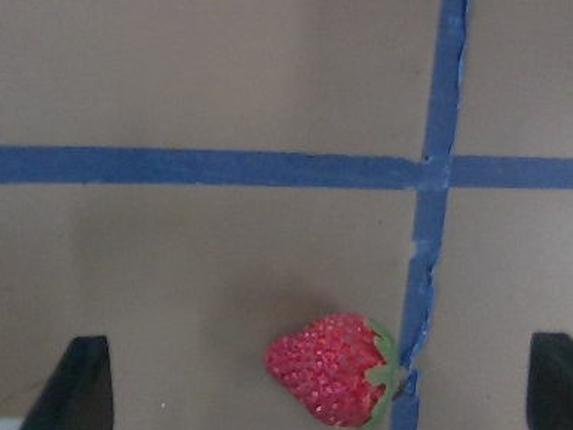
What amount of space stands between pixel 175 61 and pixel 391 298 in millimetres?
96

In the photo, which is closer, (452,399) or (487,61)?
(487,61)

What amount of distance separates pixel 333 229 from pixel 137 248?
2.21 inches

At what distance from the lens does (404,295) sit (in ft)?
0.703

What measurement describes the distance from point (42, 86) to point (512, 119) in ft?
0.440

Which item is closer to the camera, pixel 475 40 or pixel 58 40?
pixel 58 40

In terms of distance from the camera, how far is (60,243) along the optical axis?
7.24 inches

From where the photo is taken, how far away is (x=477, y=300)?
22.1 cm

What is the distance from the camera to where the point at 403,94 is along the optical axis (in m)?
0.198

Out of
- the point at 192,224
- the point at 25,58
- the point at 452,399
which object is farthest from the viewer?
the point at 452,399

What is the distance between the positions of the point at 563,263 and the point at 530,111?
0.052m

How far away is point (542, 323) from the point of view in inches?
9.05

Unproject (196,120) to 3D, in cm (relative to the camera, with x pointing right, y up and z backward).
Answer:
(-2.4, 2.5, -18.5)

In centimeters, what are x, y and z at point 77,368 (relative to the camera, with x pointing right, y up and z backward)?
(-3.9, -2.9, -13.1)

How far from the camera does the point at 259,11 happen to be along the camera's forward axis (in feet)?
0.596

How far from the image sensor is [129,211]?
186 mm

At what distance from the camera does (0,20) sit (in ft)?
0.546

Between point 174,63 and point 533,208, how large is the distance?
0.390 feet

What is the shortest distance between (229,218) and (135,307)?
0.036 m

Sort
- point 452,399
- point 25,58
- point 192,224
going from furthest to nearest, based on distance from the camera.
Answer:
point 452,399
point 192,224
point 25,58

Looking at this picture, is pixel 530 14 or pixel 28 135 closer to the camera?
pixel 28 135

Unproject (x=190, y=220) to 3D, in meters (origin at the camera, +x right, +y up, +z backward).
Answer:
(-0.026, -0.001, -0.191)

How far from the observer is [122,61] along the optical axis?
17.6cm
